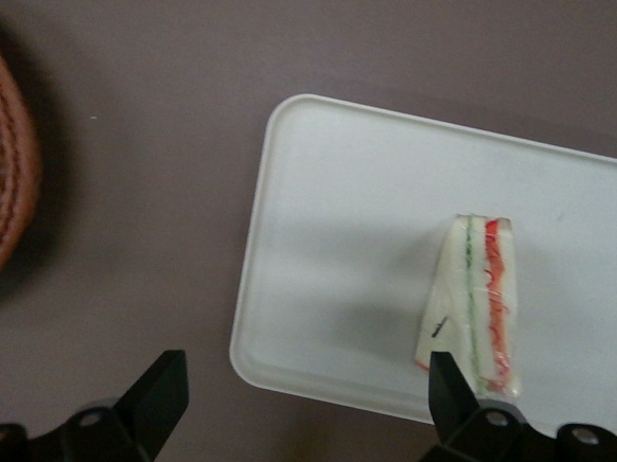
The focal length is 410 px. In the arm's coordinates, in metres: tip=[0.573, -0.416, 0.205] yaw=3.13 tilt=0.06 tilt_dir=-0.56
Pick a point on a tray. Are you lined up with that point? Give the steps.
Tray: pixel (349, 251)
Going straight down, the gripper lands at: (338, 253)
Gap right in the picture ≈ 0.010 m
Gap up in the picture ≈ 0.002 m
Picture right, in the arm's axes = (cos(yaw), sin(yaw)) = (cos(3.13), sin(3.13)) = (-1.000, 0.012)
Picture up, in the arm's axes = (-sin(yaw), cos(yaw)) = (-0.012, -1.000)
Move = gap right × picture right + gap up × picture up = 0.010 × (-1.000, 0.012) + 0.002 × (-0.012, -1.000) = (-0.010, -0.002) m
Target = tip + move = (0.573, -0.416) + (-0.010, -0.002) = (0.563, -0.418) m
Length of the move = √((-0.010)² + (-0.002)²) = 0.010 m
Lined up (within 0.02 m)? 0.010 < 0.02, so yes
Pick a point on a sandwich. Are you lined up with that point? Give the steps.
Sandwich: pixel (476, 292)
Going straight down, the gripper lands at: (338, 253)
Gap right in the picture ≈ 0.102 m
Gap up in the picture ≈ -0.015 m
Picture right, in the arm's axes = (cos(yaw), sin(yaw)) = (cos(3.13), sin(3.13)) = (-1.000, 0.012)
Picture up, in the arm's axes = (-sin(yaw), cos(yaw)) = (-0.012, -1.000)
Move = gap right × picture right + gap up × picture up = 0.102 × (-1.000, 0.012) + (-0.015) × (-0.012, -1.000) = (-0.102, 0.016) m
Target = tip + move = (0.573, -0.416) + (-0.102, 0.016) = (0.471, -0.400) m
Length of the move = √((-0.102)² + 0.016²) = 0.103 m
Lined up (within 0.02 m)? 0.103 ≥ 0.02, so no
